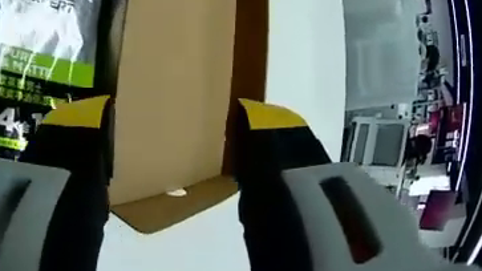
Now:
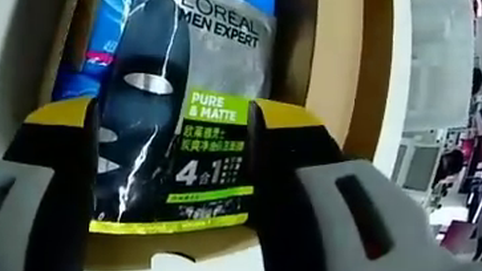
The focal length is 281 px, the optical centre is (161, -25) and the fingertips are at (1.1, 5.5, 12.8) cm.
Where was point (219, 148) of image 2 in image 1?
[36, 100]
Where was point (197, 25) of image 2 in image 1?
out of view
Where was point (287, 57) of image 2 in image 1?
[110, 24]
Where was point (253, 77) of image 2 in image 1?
[69, 38]
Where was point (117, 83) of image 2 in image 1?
out of view
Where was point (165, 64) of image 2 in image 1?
out of view
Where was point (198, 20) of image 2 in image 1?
out of view
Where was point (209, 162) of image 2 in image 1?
[27, 113]
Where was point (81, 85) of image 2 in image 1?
out of view
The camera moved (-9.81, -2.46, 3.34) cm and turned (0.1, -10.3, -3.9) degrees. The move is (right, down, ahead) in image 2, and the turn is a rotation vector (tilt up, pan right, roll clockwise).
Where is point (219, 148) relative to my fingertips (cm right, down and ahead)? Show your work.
In image 1: (36, 100)
Lens distortion: too large to triangulate
Estimated depth: about 14.8 cm
Right of the camera: about 3.6 cm
Down from the camera: about 10.7 cm
Offset = (right, down, depth) - fingertips = (3.6, 10.7, 14.8) - (1.1, 5.5, 12.8) = (2.5, 5.2, 2.0) cm
Between the fingers? no
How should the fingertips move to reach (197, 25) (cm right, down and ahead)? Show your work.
In image 1: out of view, so can't triangulate
Estimated depth: about 16.5 cm
Right of the camera = (x - centre x) * depth / focal length = (197 - 161) * 16.5 / 281 = 2.1 cm
Down from the camera = (y - centre y) * depth / focal length = (25 - (-25)) * 16.5 / 281 = 2.9 cm
Offset = (right, down, depth) - fingertips = (2.1, 2.9, 16.5) - (1.1, 5.5, 12.8) = (1.0, -2.6, 3.7) cm
Between the fingers? no
